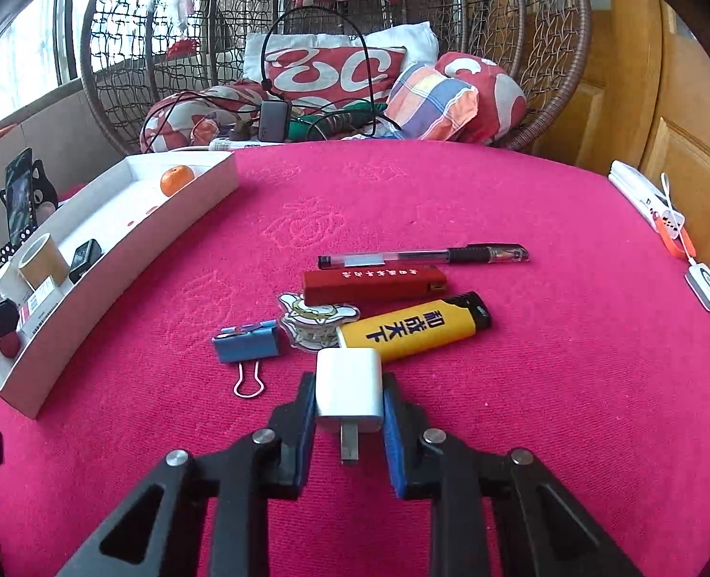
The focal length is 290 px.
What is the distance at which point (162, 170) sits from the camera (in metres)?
0.302

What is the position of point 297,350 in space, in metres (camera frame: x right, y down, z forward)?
(-0.029, 0.031, 0.144)

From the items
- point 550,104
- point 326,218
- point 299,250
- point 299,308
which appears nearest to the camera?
point 299,308

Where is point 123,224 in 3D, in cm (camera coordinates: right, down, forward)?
(-25.6, -7.5, 24.5)

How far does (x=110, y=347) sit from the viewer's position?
143 millimetres

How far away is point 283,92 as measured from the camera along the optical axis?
61.1 centimetres

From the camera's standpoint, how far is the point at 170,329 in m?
0.153

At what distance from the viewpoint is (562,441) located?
0.326ft

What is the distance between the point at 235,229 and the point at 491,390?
21.4 cm

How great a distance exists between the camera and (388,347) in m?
0.130

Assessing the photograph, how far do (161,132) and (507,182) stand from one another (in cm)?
52.1

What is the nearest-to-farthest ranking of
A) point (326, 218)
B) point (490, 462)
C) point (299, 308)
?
point (490, 462) < point (299, 308) < point (326, 218)

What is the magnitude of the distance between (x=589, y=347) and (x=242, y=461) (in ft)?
0.610

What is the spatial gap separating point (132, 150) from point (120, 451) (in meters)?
0.530

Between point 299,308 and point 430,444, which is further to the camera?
point 299,308

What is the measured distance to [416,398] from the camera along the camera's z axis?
124mm

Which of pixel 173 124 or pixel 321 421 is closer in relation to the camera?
pixel 321 421

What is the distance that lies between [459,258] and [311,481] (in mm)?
151

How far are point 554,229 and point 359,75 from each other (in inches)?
26.01

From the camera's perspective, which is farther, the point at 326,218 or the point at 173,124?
the point at 173,124

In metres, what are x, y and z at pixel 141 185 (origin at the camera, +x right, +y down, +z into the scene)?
(-0.299, -0.150, 0.314)

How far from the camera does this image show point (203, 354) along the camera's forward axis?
0.143 m

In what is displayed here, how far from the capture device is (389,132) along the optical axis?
443 mm
